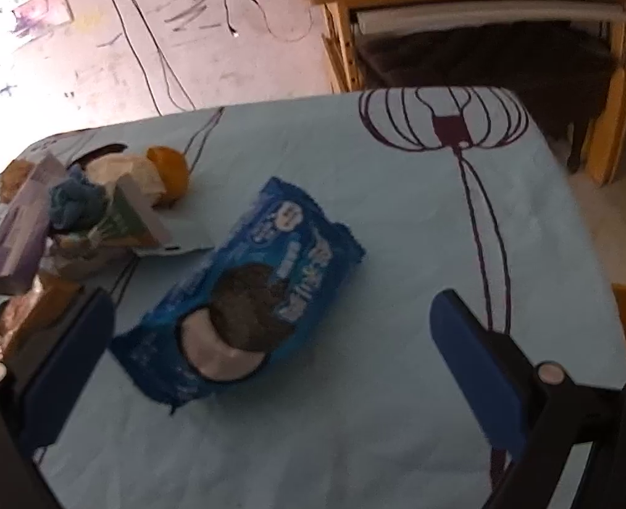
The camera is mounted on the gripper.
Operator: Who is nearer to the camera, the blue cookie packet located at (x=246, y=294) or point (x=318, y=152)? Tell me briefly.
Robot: The blue cookie packet located at (x=246, y=294), it seems.
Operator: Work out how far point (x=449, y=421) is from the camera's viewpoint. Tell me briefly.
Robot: Somewhere near 13.3 cm.
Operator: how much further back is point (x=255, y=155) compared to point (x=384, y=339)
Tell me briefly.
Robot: by 11.0 cm
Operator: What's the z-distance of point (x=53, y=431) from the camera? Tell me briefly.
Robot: Depth: 6.5 cm.
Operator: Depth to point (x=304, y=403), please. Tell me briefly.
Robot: Approximately 14.9 cm.
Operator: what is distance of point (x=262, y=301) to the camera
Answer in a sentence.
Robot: That's 14.7 cm.
